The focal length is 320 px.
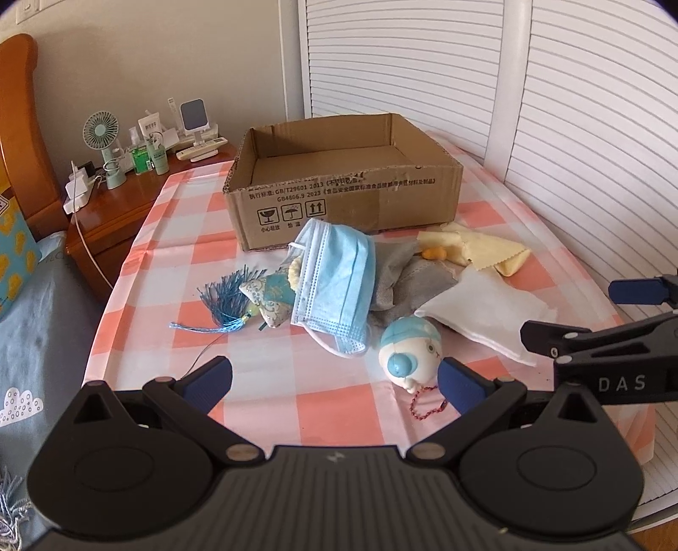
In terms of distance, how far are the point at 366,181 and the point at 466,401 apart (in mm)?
242

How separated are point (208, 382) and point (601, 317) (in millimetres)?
355

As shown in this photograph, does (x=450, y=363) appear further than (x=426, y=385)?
No

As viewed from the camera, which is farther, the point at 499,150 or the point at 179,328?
the point at 499,150

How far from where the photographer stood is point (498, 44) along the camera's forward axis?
1.216 feet

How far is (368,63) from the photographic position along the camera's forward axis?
0.659m

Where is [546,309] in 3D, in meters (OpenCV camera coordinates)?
(0.191, 0.022, 0.240)

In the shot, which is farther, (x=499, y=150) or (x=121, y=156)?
(x=121, y=156)

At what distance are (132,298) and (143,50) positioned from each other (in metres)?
0.841

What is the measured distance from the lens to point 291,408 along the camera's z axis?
0.213 m

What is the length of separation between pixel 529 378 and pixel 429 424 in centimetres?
9.2

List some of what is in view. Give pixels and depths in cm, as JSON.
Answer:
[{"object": "checked cloth", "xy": [271, 381], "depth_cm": 22.9}, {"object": "box", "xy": [343, 203], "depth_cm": 31.3}]

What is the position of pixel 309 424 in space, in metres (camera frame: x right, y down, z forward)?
(-0.018, 0.096, 0.204)

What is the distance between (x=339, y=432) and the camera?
0.653ft

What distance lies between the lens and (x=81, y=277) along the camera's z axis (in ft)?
1.803

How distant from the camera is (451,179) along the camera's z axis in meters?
0.309

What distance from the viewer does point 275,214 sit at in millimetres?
306

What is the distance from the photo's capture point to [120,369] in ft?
0.764
